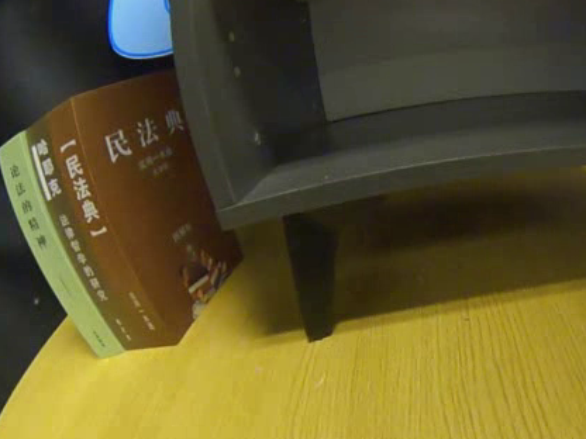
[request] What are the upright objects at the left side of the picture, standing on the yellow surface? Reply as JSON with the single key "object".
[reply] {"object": "books"}
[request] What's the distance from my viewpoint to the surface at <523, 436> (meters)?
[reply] 0.181 m, roughly.
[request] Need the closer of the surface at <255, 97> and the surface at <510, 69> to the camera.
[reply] The surface at <255, 97>, it seems.
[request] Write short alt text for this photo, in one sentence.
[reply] Books with Chinese titles stand beside a dark grey shelf on a yellow wood-grain table.
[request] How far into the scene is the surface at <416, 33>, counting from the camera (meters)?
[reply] Its depth is about 0.488 m.
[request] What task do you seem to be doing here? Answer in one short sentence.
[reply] It's not clear from this one photo, but it may involve the books or the dark shelf on the table.
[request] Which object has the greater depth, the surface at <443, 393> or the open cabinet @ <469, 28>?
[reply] The open cabinet @ <469, 28> is farther.
